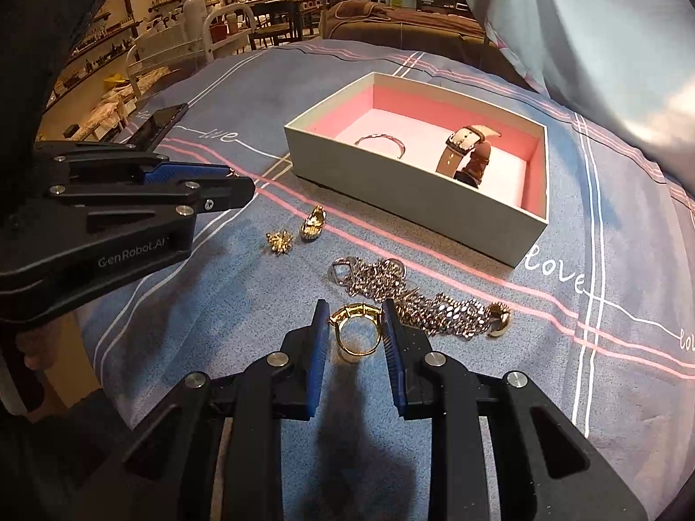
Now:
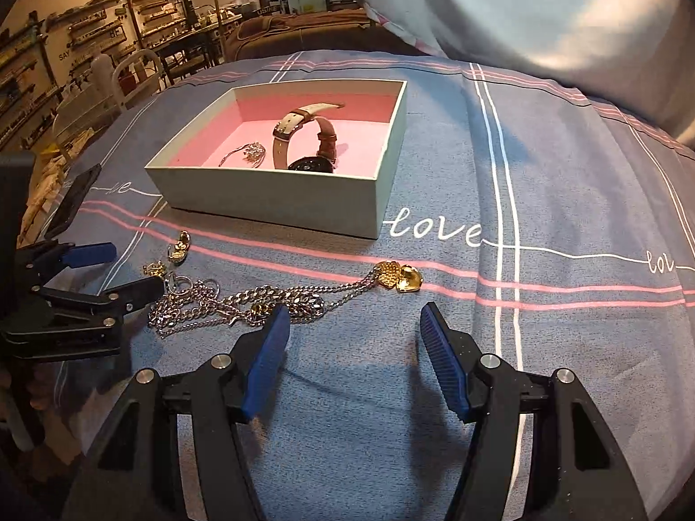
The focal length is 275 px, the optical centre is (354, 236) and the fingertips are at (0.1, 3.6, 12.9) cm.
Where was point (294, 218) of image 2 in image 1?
[445, 226]
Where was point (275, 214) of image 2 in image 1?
[425, 218]
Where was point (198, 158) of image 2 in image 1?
[332, 132]
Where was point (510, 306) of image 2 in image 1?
[591, 347]
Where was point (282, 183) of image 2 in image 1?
[449, 193]
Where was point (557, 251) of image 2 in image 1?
[626, 311]
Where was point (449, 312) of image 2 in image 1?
[556, 342]
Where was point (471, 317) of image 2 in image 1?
[569, 350]
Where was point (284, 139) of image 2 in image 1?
[459, 152]
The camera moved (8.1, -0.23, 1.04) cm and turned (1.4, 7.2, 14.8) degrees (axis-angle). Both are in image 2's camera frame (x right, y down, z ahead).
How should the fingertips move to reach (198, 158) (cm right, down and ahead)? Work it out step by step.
Match in image 1: (332, 132)
Lens distortion: too large to triangulate
Estimated depth ≈ 24.3 cm
Right of the camera ≈ -16.0 cm
Down from the camera ≈ -8.0 cm
Offset = (right, down, depth) - fingertips = (-16.0, -8.0, 24.3) - (0.1, 3.6, 12.9) = (-16.1, -11.6, 11.4) cm
Is that point where the fingertips would close? no
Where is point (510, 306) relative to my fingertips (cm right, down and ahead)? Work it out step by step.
Match in image 1: (591, 347)
Lens distortion: too large to triangulate
Estimated depth ≈ 14.8 cm
Right of the camera ≈ 9.8 cm
Down from the camera ≈ 4.4 cm
Offset = (right, down, depth) - fingertips = (9.8, 4.4, 14.8) - (0.1, 3.6, 12.9) = (9.7, 0.8, 1.9) cm
Is that point where the fingertips would close? no
